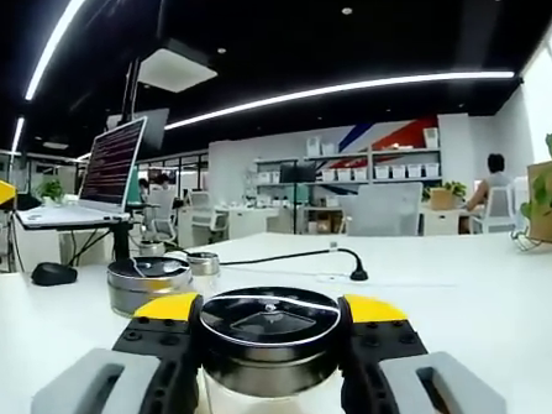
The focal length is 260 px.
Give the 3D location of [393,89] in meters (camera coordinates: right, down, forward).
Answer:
(2.101, -2.029, 3.947)

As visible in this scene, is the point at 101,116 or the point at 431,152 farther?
the point at 431,152

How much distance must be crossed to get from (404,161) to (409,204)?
366.4 centimetres

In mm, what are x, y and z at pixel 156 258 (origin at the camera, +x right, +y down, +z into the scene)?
(-81, 37, 163)

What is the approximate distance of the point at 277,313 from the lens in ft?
0.30

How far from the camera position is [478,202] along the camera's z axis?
2.07 meters

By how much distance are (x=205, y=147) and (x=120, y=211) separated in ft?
17.74

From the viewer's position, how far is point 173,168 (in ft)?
17.36

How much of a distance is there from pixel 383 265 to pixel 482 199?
7.629 feet

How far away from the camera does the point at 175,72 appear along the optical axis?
2804mm

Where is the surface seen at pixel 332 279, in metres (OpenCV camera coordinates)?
(0.115, 0.151, 0.512)

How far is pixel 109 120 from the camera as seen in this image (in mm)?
1661

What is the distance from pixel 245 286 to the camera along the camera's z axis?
480 mm

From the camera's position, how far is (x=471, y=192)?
12.482 feet

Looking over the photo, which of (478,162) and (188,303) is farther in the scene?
(478,162)

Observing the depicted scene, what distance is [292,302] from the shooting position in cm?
10.1

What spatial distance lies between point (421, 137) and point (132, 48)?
5089mm

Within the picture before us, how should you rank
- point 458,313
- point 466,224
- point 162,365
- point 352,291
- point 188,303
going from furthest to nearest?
point 466,224 → point 352,291 → point 458,313 → point 188,303 → point 162,365

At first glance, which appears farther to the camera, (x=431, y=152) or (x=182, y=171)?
(x=182, y=171)

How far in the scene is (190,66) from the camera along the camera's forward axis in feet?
8.79

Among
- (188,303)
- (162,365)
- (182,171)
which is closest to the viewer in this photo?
(162,365)

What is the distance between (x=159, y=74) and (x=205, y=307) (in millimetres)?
3535

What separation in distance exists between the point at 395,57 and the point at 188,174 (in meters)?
4.47
